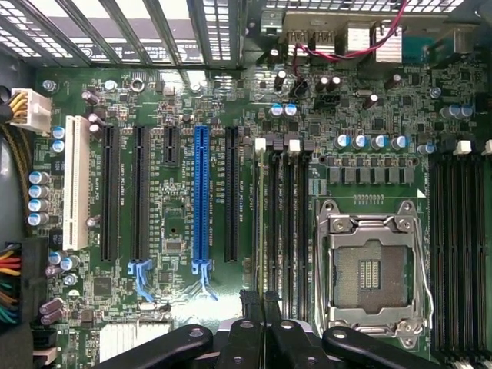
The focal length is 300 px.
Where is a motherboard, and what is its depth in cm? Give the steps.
Position in the image: (219, 186)
Endpoints: (28, 220), (482, 205)
Span in pixels = sqrt((482 - 28)^2 + (220 - 205)^2) = 454 px
True span: about 31.3 cm
Distance from the camera = focal length * true span / span in pixels = 300 * 31.3 / 454 = 20.7 cm
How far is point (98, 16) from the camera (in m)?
0.154
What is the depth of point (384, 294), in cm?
21.0
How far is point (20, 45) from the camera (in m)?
0.183
